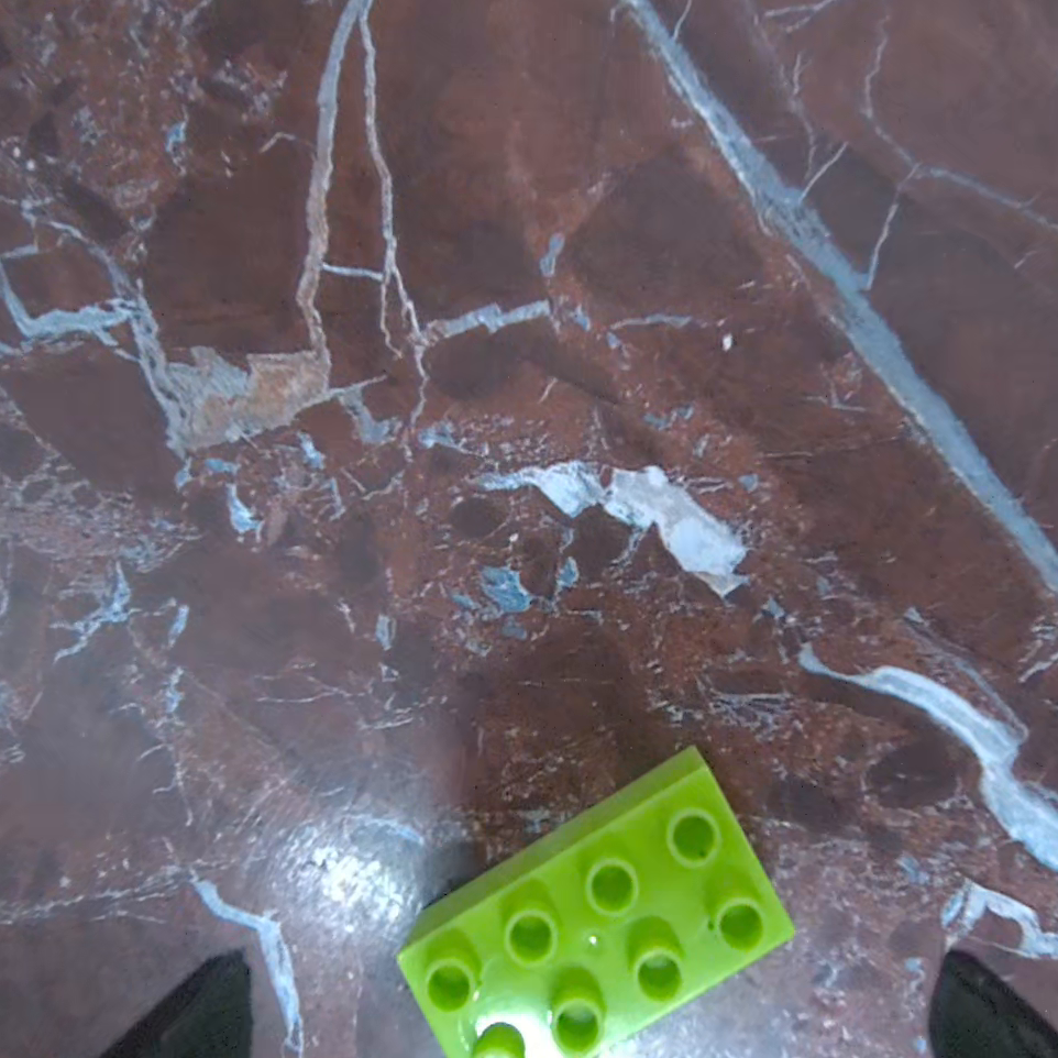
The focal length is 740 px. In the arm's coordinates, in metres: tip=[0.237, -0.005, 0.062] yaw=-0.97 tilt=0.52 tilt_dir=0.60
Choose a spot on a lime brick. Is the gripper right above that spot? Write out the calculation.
Lime brick: pixel (593, 936)
Where the gripper would land: (582, 905)
Gap right in the picture ≈ 0.002 m
Gap up in the picture ≈ -0.005 m
Picture right, in the arm's axes = (cos(yaw), sin(yaw)) = (cos(-0.97), sin(-0.97)) = (0.565, -0.825)
Picture up, in the arm's axes = (-sin(yaw), cos(yaw)) = (0.825, 0.565)
Move = gap right * picture right + gap up * picture up = 0.002 * (0.565, -0.825) + (-0.005) * (0.825, 0.565) = (-0.003, -0.004) m
Goal = tip + move = (0.237, -0.005) + (-0.003, -0.004) = (0.234, -0.009) m
Length of the move = sqrt((-0.003)^2 + (-0.004)^2) = 0.005 m
Lined up (within 0.02 m)? 0.005 < 0.02, so yes
